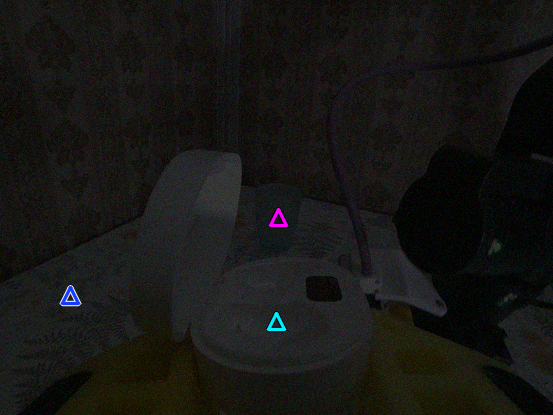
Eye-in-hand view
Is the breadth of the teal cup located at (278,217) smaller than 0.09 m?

Yes

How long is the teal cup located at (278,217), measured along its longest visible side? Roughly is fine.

Around 0.11 m

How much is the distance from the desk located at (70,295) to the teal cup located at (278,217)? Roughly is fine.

Around 0.30 m

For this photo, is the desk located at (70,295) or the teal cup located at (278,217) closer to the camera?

The desk

